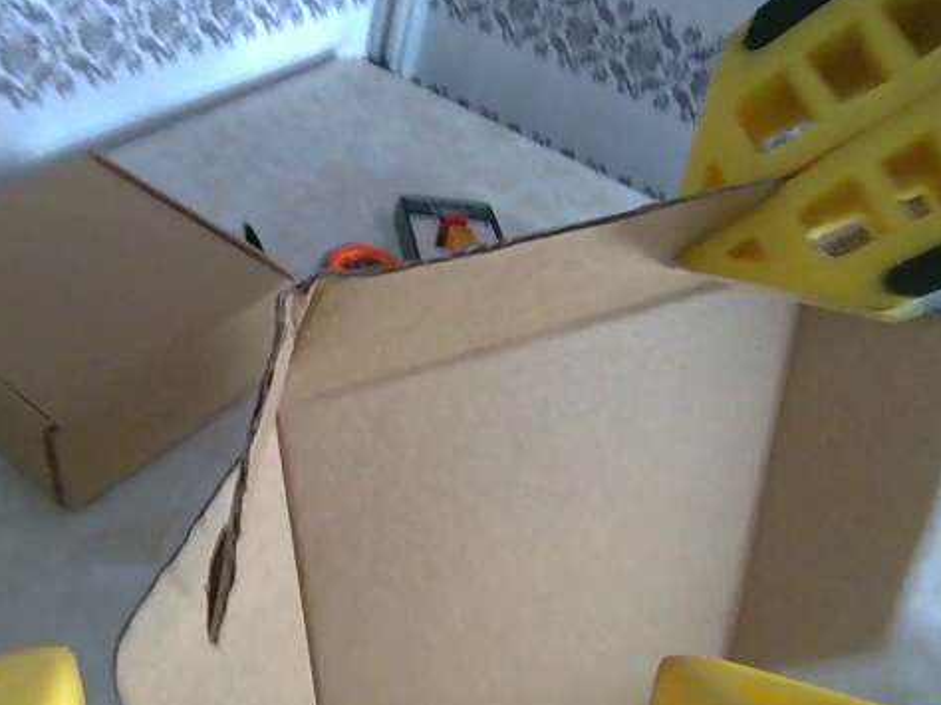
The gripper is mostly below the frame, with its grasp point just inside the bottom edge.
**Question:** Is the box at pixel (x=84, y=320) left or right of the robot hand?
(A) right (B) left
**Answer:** B

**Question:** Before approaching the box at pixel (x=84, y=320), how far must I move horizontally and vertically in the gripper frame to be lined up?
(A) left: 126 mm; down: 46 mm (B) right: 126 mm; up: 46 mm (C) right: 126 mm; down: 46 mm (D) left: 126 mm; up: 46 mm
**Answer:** A

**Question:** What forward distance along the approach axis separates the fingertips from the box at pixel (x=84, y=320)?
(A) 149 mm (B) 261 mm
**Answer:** B

